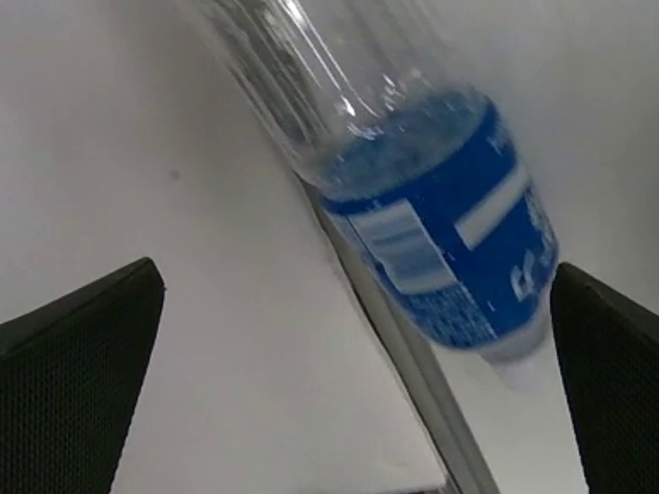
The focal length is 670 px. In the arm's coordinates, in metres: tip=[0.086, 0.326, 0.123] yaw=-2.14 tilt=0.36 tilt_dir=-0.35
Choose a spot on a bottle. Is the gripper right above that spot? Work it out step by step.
Bottle: at (406, 152)
Spot straight below the gripper: (381, 136)
Gap right in the image ~ 0.008 m
Gap up in the image ~ -0.001 m
Image right, in the arm's axes = (cos(yaw), sin(yaw)) = (cos(-2.14), sin(-2.14)) = (-0.539, -0.842)
Image up, in the arm's axes = (-sin(yaw), cos(yaw)) = (0.842, -0.539)
Move = gap right * image right + gap up * image up = 0.008 * (-0.539, -0.842) + (-0.001) * (0.842, -0.539) = (-0.005, -0.006) m
New position = tip + move = (0.086, 0.326) + (-0.005, -0.006) = (0.081, 0.320) m
Length of the move = sqrt((-0.005)**2 + (-0.006)**2) = 0.008 m
Lined up (within 0.02 m)? 0.008 < 0.02, so yes
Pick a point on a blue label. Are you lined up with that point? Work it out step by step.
Blue label: at (458, 241)
Spot straight below the gripper: (381, 136)
Gap right in the image ~ 0.025 m
Gap up in the image ~ -0.019 m
Image right, in the arm's axes = (cos(yaw), sin(yaw)) = (cos(-2.14), sin(-2.14)) = (-0.539, -0.842)
Image up, in the arm's axes = (-sin(yaw), cos(yaw)) = (0.842, -0.539)
Move = gap right * image right + gap up * image up = 0.025 * (-0.539, -0.842) + (-0.019) * (0.842, -0.539) = (-0.029, -0.011) m
New position = tip + move = (0.086, 0.326) + (-0.029, -0.011) = (0.057, 0.315) m
Length of the move = sqrt((-0.029)**2 + (-0.011)**2) = 0.031 m
Lined up (within 0.02 m)? 0.031 >= 0.02, so no
